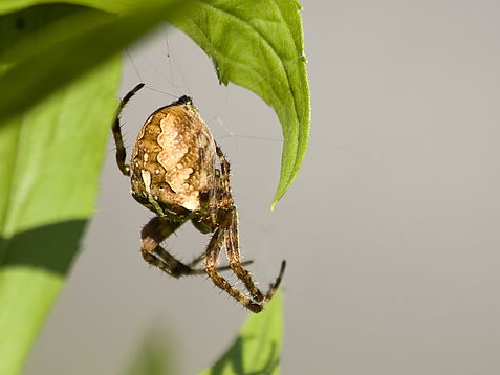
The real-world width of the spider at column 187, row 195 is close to one centimetre.
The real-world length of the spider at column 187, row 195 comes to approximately three centimetres.
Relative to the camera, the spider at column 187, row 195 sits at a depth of fifteen centimetres.
